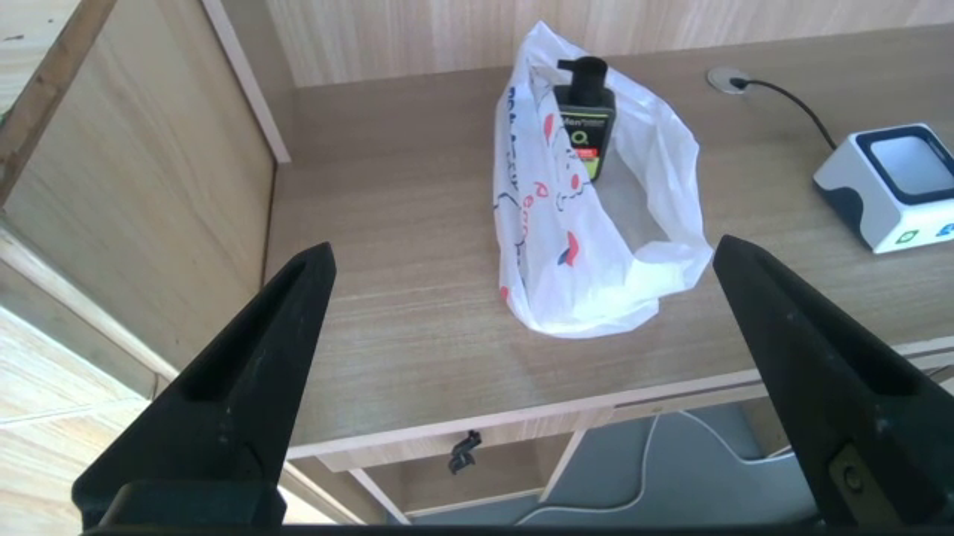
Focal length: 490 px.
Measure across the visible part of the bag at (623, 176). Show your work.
True size ≈ 20.2 cm
Endpoints: (493, 185), (697, 172)
Size in the image = sqrt((697 - 493)^2 + (185 - 172)^2) = 204 px
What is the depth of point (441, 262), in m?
0.473
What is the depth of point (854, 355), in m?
0.088
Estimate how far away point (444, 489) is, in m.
0.868
